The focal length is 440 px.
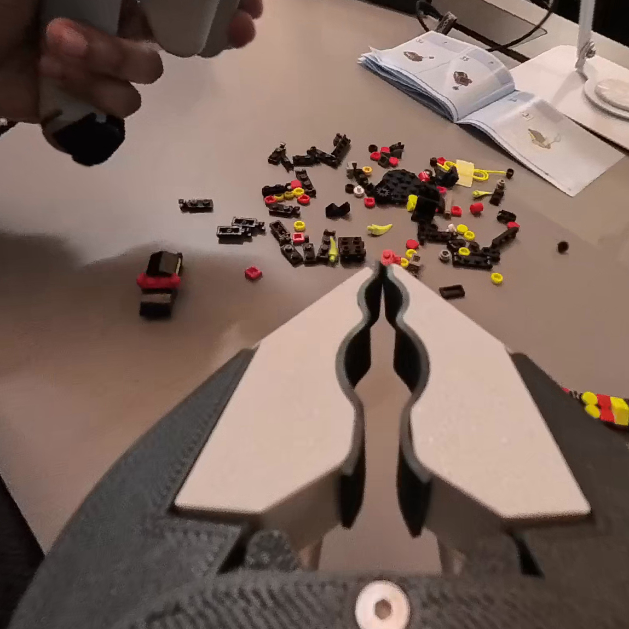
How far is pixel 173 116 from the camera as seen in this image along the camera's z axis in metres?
0.395

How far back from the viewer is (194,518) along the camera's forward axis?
0.068m

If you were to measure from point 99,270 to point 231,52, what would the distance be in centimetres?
29.7

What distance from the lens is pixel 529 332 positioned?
0.865 ft

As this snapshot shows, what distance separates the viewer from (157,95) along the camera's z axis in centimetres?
41.3

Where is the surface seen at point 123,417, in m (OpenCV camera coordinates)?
(-0.091, 0.051, 0.240)

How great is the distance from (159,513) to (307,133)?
14.42 inches

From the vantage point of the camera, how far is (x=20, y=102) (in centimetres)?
24.5

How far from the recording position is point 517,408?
76 mm

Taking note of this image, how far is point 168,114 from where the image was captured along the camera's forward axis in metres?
0.395

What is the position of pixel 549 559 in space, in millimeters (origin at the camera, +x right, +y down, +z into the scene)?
(32, 33, 55)

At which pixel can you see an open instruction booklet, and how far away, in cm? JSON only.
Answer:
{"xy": [474, 87], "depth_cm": 41.0}

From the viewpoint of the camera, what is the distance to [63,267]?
298 mm
